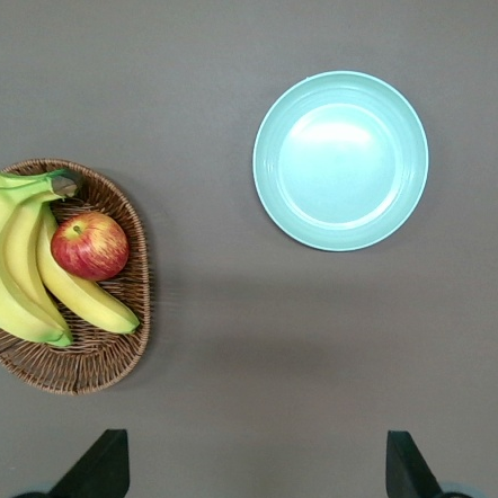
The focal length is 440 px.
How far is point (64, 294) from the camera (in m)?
0.486
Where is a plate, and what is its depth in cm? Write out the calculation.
Position in the image: (341, 145)
Opposite edges: (340, 71), (340, 250)
Size in the image = 250 - 71 = 179 px
Physical size ≈ 19.9 cm
Distance from the camera = focal length × physical size / size in the image = 440 × 19.9 / 179 = 48.9 cm
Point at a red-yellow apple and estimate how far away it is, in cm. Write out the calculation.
Position in the image: (88, 245)
Opposite edges: (58, 229), (125, 262)
Size in the image = √((125 - 58)² + (262 - 229)²) = 75 px
Physical size ≈ 7.7 cm
Distance from the camera = focal length × physical size / size in the image = 440 × 7.7 / 75 = 45.2 cm
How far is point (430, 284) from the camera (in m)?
0.542
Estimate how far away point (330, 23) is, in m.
0.484
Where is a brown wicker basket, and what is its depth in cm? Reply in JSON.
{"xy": [100, 357], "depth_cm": 54.3}
